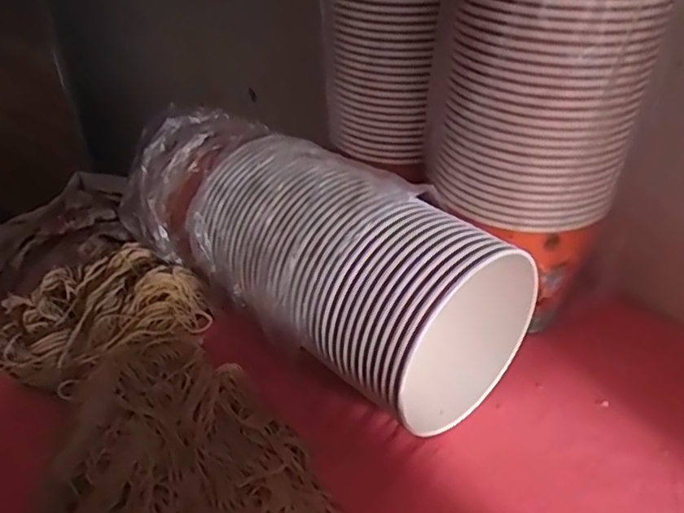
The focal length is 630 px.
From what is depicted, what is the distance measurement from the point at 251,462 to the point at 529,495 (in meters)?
0.21

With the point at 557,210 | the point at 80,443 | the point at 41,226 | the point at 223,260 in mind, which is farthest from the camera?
the point at 41,226

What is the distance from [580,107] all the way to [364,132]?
24.4 cm

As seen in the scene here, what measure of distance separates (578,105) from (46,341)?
48.3 centimetres

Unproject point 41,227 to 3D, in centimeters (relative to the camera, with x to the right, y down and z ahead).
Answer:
(-54.9, -5.3, 114.1)

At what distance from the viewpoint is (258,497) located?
0.43m

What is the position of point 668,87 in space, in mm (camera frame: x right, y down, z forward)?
(299, -155, 580)

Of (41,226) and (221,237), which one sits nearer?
(221,237)

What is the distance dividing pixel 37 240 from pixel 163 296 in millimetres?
690

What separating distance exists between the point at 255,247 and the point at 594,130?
0.29 meters

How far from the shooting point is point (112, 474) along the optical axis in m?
0.44

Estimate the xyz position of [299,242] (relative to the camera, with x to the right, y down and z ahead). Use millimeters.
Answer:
(-35, -12, 514)

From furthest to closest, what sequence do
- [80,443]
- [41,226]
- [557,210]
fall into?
[41,226], [557,210], [80,443]

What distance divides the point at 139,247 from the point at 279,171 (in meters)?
0.19

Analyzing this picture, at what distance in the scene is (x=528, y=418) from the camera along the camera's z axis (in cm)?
53.1

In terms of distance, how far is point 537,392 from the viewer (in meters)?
0.55

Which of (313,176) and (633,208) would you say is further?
(633,208)

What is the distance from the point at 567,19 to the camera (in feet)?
1.40

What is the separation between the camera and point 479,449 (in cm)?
51.1

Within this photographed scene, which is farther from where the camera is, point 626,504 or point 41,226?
point 41,226

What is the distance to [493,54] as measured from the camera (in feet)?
1.51

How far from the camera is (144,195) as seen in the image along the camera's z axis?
648 mm

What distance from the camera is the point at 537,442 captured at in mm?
514
